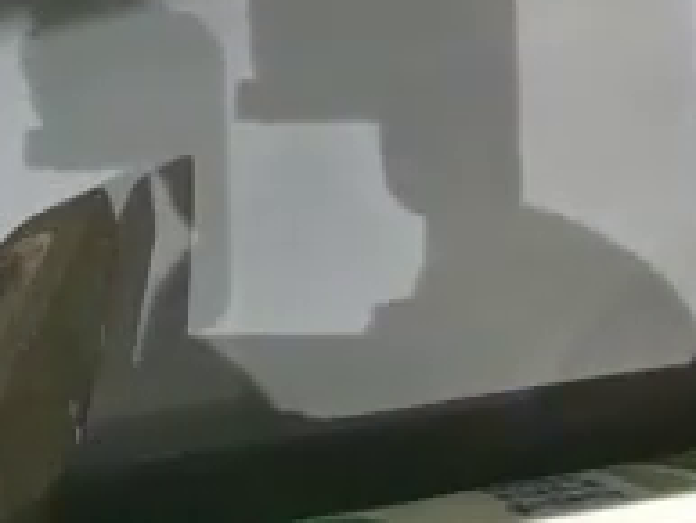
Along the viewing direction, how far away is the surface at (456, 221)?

roughly 16.1 cm

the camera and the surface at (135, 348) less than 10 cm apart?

no

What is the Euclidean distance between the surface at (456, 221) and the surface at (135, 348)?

roughly 4.6 cm

